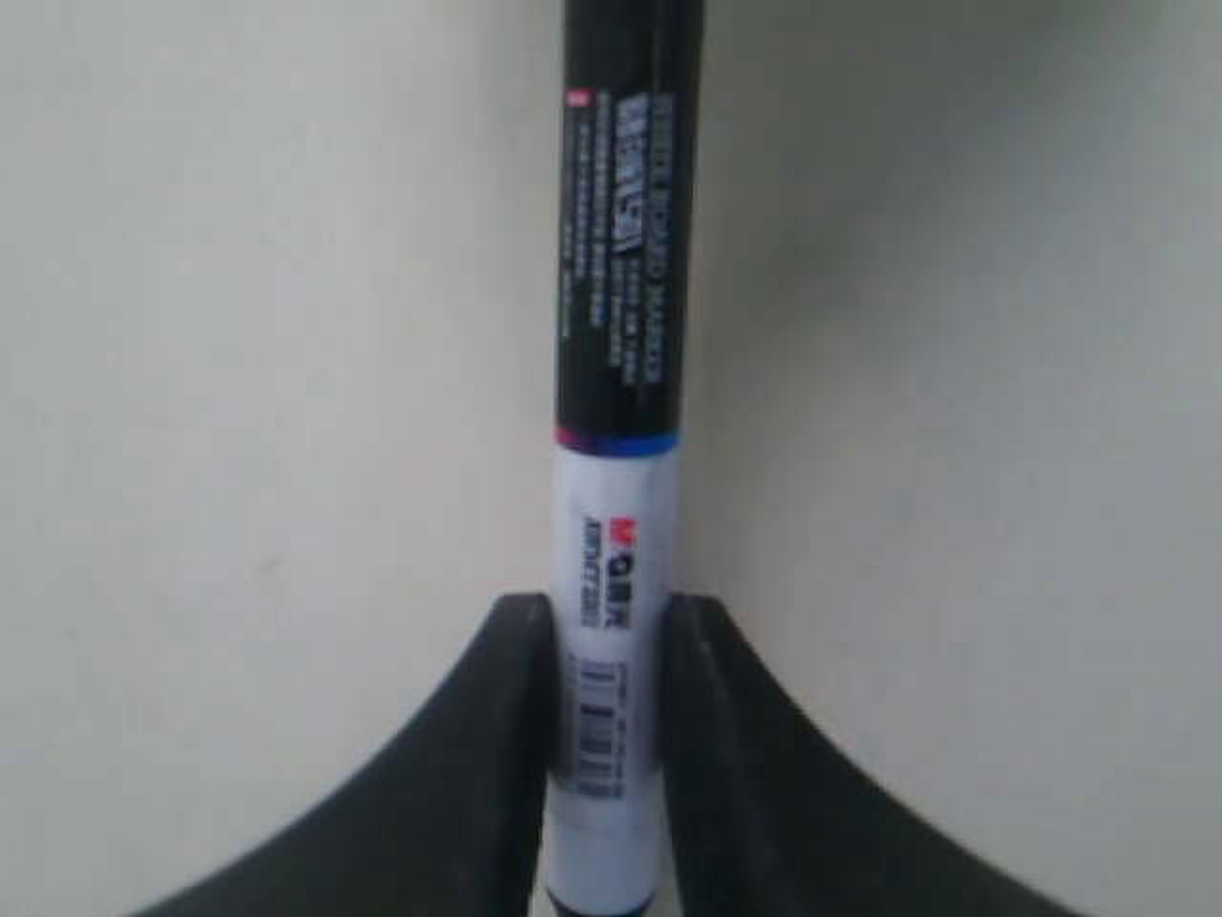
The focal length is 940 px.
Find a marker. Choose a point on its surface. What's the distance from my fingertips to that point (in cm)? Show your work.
Where the fingertips would meet: pixel (620, 666), depth ≈ 12.0 cm
Marker: pixel (631, 48), depth ≈ 8.8 cm
Ahead = object depth - fingertip depth = 8.8 - 12.0 = -3.2 cm
Right of the fingertips ≈ 0.1 cm
Down from the fingertips ≈ -6.6 cm
Distance = √(ahead² + right² + down²) = √((-3.2)² + 0.1² + (-6.6)²) = 7.3 cm
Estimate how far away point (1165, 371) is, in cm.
11.6
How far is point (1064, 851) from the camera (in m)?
0.13
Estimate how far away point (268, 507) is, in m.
0.14
